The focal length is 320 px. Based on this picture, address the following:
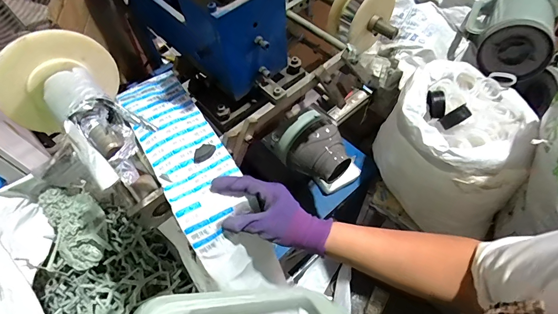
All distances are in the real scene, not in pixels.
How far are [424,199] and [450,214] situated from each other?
0.258ft

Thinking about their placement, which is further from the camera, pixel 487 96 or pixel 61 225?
pixel 487 96

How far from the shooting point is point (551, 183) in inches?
24.92

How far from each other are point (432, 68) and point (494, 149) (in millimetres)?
262

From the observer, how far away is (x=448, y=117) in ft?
2.585

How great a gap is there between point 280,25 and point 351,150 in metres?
0.604

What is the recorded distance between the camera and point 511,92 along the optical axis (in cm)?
86.0

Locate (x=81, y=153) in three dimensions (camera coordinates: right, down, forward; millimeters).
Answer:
(-198, -3, 321)

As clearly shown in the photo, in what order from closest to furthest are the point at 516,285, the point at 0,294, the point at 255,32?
the point at 516,285 < the point at 255,32 < the point at 0,294

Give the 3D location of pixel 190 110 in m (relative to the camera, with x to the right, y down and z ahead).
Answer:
(-0.149, -0.079, 0.542)

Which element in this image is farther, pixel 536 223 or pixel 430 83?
pixel 430 83

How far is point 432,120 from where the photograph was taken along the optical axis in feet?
2.649

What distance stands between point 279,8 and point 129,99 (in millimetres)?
297

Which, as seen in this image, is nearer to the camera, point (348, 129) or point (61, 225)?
point (61, 225)

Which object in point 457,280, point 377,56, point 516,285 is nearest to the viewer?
point 516,285

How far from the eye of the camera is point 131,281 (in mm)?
762

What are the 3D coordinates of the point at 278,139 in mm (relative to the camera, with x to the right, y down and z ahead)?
(-1, -42, 761)

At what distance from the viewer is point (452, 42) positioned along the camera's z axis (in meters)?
1.045

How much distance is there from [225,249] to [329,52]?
0.555 m

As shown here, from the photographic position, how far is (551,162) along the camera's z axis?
62.7cm

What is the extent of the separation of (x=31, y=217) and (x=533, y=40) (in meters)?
1.341

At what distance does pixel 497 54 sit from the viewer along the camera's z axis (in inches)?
33.64

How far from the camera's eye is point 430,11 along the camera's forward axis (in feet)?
3.472
